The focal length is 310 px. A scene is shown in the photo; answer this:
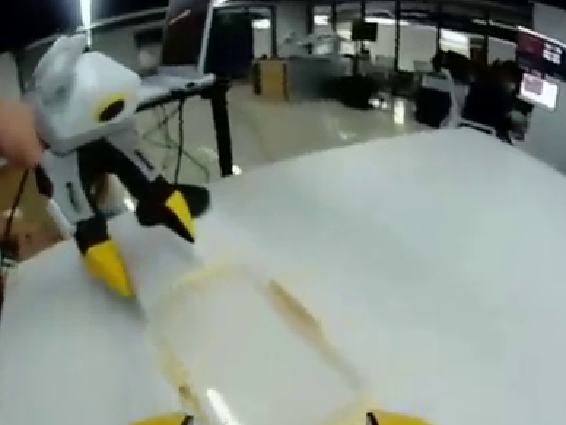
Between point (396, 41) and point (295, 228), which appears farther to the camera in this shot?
point (396, 41)

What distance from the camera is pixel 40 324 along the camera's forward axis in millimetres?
223

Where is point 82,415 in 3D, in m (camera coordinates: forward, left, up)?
(0.152, 0.147, -0.139)

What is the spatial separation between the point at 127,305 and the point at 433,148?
0.664 meters

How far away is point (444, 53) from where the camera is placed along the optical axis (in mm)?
3418

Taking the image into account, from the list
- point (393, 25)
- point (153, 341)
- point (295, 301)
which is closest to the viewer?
point (153, 341)

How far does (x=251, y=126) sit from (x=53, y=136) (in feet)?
11.163

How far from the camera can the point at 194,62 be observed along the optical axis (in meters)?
0.436

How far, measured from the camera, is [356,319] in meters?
0.234

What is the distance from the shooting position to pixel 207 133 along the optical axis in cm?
313.2

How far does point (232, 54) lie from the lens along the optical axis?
15.887ft

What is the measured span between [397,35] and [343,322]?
5324 mm

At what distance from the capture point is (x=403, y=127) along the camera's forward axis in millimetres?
3516

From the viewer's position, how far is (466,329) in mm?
216

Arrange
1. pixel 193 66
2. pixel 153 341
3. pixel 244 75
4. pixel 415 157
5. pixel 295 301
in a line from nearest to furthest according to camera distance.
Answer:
pixel 153 341 → pixel 295 301 → pixel 193 66 → pixel 415 157 → pixel 244 75

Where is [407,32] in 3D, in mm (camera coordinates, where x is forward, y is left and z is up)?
(4118, -1974, 3001)

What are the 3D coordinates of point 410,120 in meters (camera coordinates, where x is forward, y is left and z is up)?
(3.855, -1.715, 1.310)

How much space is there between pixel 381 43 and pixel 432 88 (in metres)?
1.733

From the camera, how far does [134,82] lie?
0.194 meters

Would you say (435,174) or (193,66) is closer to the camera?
(193,66)

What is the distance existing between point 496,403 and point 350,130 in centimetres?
336.3

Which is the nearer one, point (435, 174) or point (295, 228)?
point (295, 228)

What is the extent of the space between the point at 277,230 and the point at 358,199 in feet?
0.420
